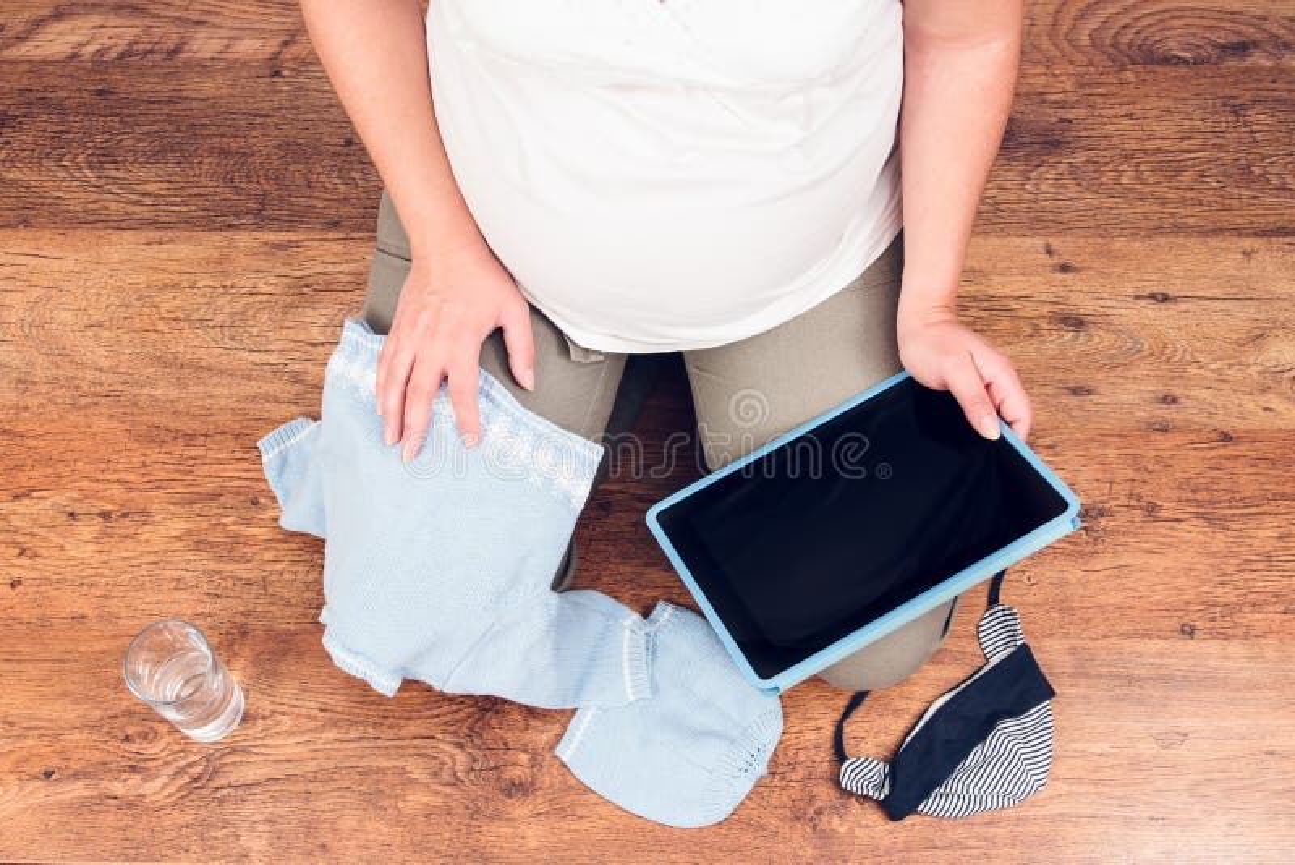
- What would a ruler say the tablet at (855, 528) is, lengthwise? (in centimeters)
- about 27.4 centimetres
- From the camera's point of view, is the blue tablet case at (897, 613) or the glass of water at (183, 679) farther away?
- the glass of water
- wondering how long the glass of water at (183, 679) is
(in centimeters)
- about 10.9 centimetres
- Can u tell how long the blue tablet case at (897, 613) is
(in centimeters)
- about 27.9 centimetres
